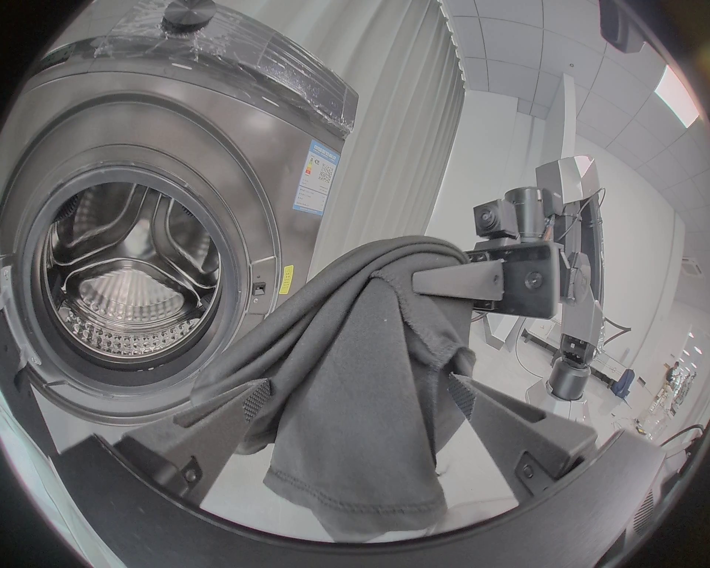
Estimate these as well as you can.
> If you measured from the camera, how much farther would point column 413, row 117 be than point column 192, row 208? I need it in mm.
about 893 millimetres
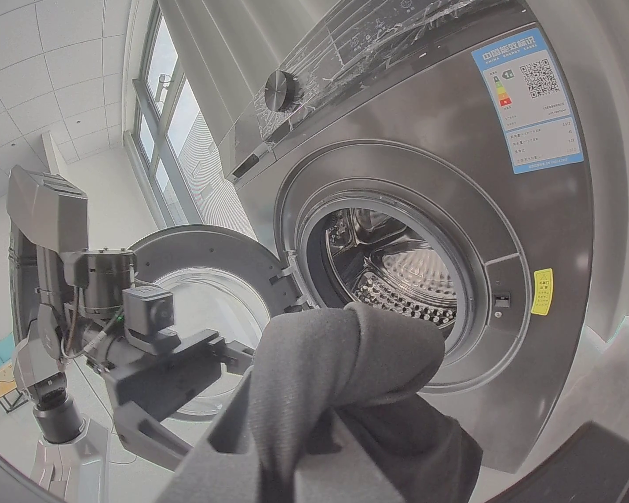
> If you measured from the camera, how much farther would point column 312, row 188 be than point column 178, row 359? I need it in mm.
about 217 millimetres
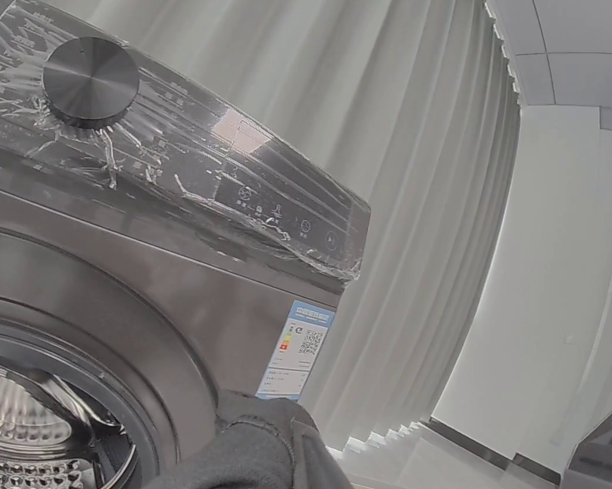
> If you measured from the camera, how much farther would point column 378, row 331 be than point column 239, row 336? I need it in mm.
about 1020 millimetres
